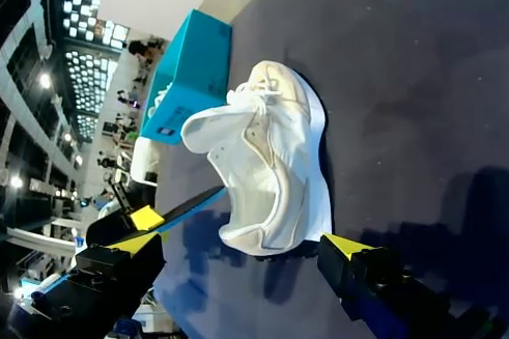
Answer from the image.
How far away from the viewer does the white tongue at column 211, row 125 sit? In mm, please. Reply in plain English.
The depth of the white tongue at column 211, row 125 is 216 mm.
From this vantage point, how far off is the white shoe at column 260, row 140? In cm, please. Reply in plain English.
The camera is separated from the white shoe at column 260, row 140 by 21.7 cm.
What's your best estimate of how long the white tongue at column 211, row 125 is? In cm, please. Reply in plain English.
The object referred to as the white tongue at column 211, row 125 is roughly 8.2 cm long.
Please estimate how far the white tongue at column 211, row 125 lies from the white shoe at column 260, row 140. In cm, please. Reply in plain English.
The distance separating the white tongue at column 211, row 125 and the white shoe at column 260, row 140 is roughly 5.1 cm.
